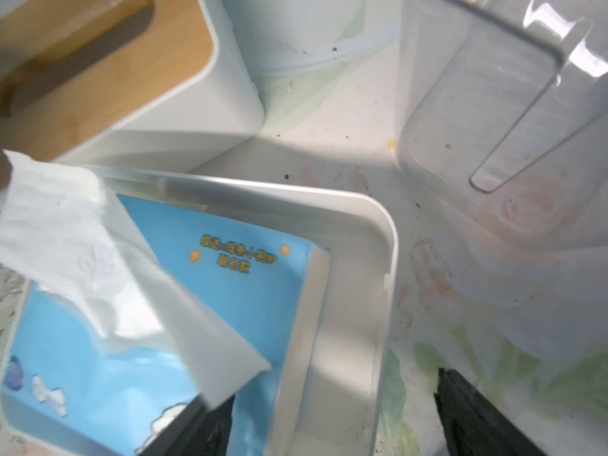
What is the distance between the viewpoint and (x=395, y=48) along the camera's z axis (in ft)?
0.57

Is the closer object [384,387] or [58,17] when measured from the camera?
[384,387]

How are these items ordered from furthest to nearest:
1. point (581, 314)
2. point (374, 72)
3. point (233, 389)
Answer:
point (374, 72), point (581, 314), point (233, 389)

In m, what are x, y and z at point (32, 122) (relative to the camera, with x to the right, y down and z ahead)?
(-0.159, -0.058, 0.171)

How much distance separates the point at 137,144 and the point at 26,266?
8.4cm

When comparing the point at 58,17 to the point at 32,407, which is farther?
the point at 58,17

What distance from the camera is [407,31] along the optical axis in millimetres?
175

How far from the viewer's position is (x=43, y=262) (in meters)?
0.10

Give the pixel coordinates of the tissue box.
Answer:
[355,215]

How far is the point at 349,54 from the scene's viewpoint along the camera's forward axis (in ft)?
0.60

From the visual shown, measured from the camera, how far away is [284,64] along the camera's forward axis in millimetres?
197

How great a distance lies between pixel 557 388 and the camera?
120 mm

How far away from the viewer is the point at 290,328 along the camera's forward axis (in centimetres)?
10.0

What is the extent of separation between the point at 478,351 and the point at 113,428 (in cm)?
17.8

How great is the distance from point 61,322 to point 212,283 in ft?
0.25

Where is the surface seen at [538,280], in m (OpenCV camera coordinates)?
(0.131, 0.027, 0.130)

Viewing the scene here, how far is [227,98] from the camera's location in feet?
0.51
